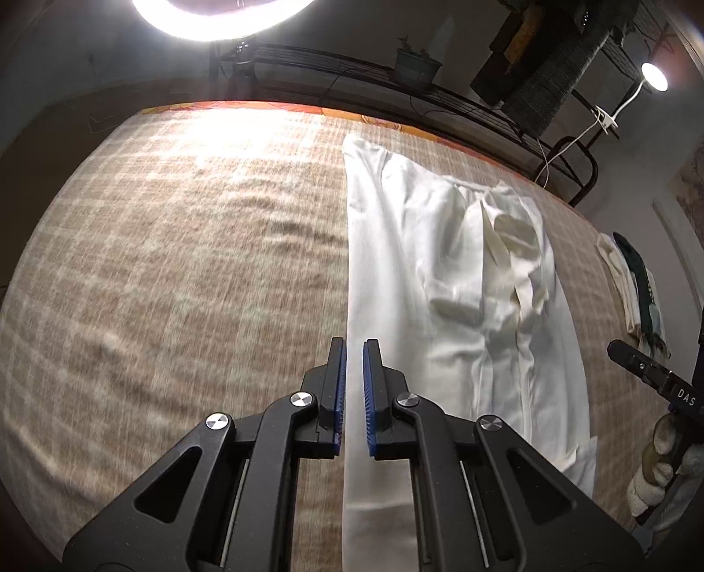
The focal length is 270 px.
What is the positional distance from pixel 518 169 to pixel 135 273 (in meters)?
1.443

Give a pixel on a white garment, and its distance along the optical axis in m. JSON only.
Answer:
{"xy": [445, 282], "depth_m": 0.174}

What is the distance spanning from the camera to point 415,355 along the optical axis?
0.505ft

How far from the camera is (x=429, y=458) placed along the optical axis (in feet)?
0.179

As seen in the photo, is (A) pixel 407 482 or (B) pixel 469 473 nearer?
(B) pixel 469 473

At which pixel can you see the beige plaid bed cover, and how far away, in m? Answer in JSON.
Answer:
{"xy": [176, 264], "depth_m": 0.153}

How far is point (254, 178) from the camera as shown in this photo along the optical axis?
8.07 inches

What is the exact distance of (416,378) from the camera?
0.480 ft

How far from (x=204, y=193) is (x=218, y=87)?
27.22 inches

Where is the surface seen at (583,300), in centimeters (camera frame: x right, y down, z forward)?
(27.7, 2.7, 23.9)

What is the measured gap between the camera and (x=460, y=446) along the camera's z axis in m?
0.064

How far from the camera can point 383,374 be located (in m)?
0.098

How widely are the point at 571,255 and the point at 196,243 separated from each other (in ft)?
1.364

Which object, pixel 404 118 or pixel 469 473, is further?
pixel 404 118

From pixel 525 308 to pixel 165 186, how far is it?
0.304 m

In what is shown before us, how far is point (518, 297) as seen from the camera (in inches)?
6.79

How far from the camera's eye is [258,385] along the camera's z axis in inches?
5.14

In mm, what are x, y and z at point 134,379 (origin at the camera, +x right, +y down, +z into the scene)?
(-127, 59, 111)
